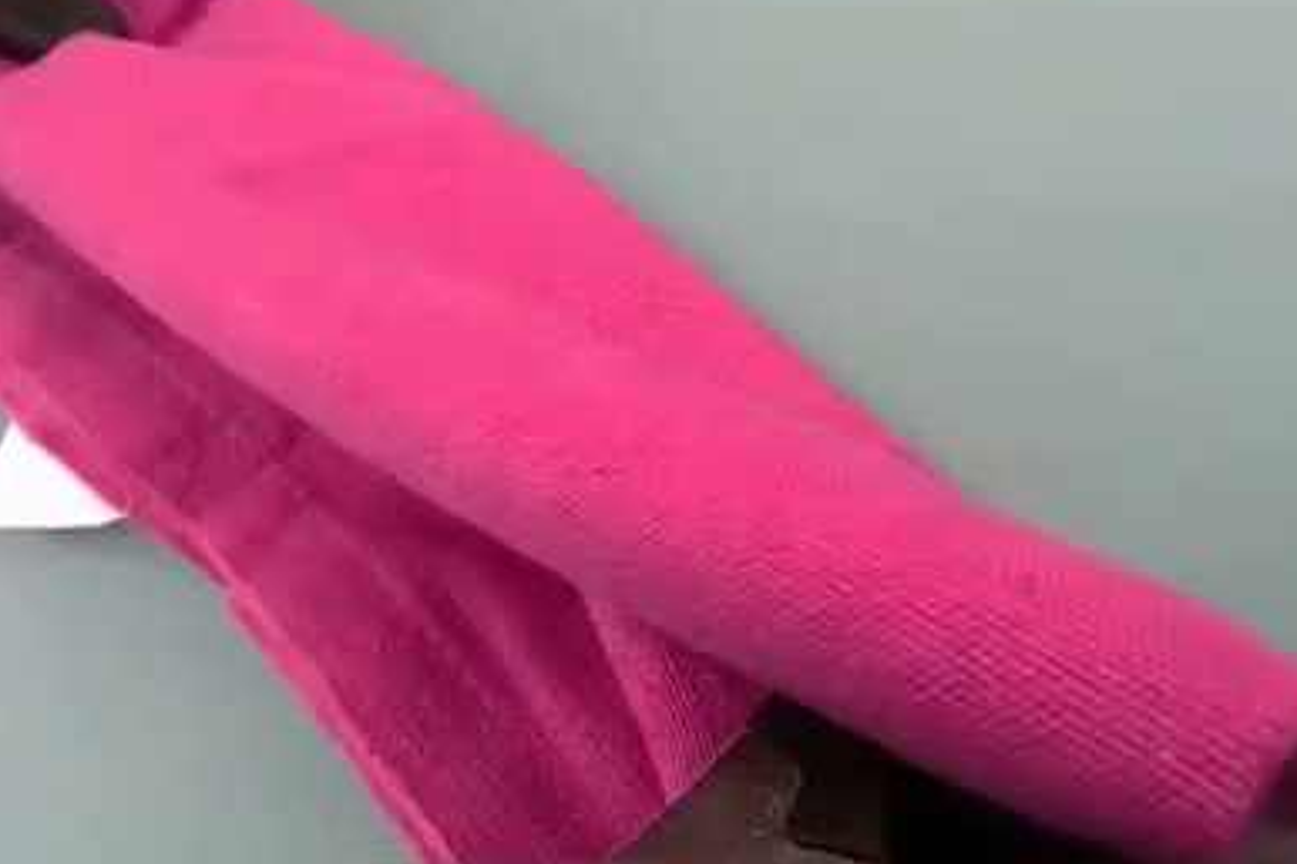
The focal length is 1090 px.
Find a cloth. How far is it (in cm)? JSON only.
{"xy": [549, 519], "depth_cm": 9.8}
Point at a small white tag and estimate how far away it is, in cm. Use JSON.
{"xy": [28, 495], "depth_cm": 15.4}
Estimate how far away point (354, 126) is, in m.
0.144
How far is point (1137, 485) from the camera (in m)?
0.119
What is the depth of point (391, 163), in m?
0.141
